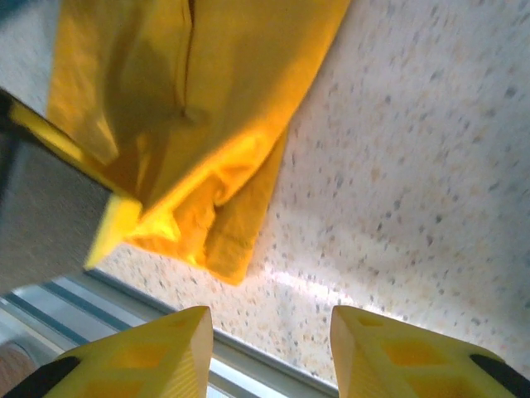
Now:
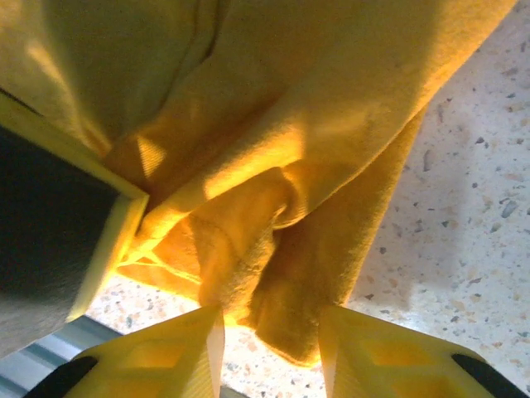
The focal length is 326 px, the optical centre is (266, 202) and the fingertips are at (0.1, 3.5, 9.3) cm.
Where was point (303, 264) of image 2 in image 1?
[229, 223]
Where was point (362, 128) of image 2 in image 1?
[254, 146]
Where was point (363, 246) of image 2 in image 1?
[259, 210]
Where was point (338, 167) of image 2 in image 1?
[244, 168]
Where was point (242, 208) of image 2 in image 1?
[197, 196]
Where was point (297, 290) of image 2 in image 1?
[225, 238]
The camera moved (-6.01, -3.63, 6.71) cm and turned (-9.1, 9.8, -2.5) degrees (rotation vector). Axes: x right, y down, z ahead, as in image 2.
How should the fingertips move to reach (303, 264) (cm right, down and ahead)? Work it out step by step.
In image 1: (229, 223)
Lens distortion: small
With the camera's turn undone = (229, 223) rotated by (9.1, -9.8, 2.5) degrees = (171, 168)
Parallax in x = 171 − 303 = -132 px
Pixels from centre = 171 − 266 = -95 px
Depth = (focal length × move right − pixels from centre × move ahead) / parallax = (326 × (-6.01) − (-95) × 6.71) / (-132) = (-1959.26 − (-637.45)) / (-132) = -1321.81 / (-132) = 10.0 cm
Right of the camera = (x − centre x) × depth / focal length = (303 − 266) × 10.0 / 326 = 1.1 cm
Down from the camera = (y − centre y) × depth / focal length = (264 − 202) × 10.0 / 326 = 1.9 cm
Offset = (right, down, depth) − fingertips = (1.1, 1.9, 10.0) − (0.1, 3.5, 9.3) = (1.0, -1.6, 0.7) cm
Between the fingers? maybe
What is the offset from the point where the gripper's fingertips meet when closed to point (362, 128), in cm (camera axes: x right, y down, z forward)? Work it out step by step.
In image 1: (254, 146)
Lens distortion: small
With the camera's turn undone = (254, 146) rotated by (9.1, -9.8, 2.5) degrees = (199, 87)
Parallax in x = 199 − 362 = -163 px
Pixels from centre = 199 − 266 = -67 px
Depth = (focal length × move right − pixels from centre × move ahead) / parallax = (326 × (-6.01) − (-67) × 6.71) / (-163) = (-1959.26 − (-449.57)) / (-163) = -1509.69 / (-163) = 9.3 cm
Right of the camera = (x − centre x) × depth / focal length = (362 − 266) × 9.3 / 326 = 2.7 cm
Down from the camera = (y − centre y) × depth / focal length = (128 − 202) × 9.3 / 326 = -2.1 cm
Offset = (right, down, depth) − fingertips = (2.7, -2.1, 9.3) − (0.1, 3.5, 9.3) = (2.6, -5.6, 0.0) cm
Between the fingers? no
